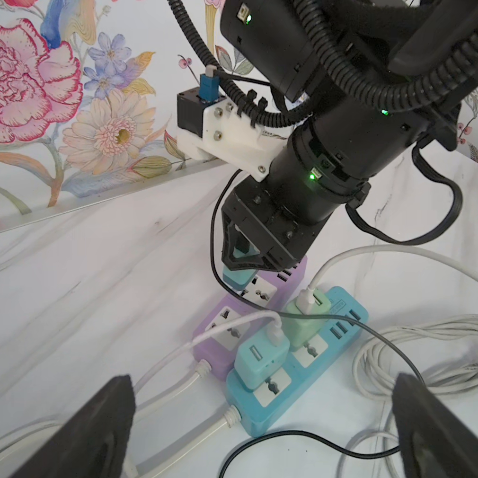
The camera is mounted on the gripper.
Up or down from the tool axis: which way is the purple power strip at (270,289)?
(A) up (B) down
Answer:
B
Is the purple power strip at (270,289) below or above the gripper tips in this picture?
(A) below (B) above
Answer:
B
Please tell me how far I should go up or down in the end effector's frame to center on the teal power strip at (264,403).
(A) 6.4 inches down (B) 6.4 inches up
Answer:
A
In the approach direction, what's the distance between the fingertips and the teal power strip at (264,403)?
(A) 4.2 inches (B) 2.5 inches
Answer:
A
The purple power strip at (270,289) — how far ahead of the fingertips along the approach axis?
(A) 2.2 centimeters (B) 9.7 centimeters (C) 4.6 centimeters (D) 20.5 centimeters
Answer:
D
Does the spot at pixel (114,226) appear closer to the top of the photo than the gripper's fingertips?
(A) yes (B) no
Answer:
A
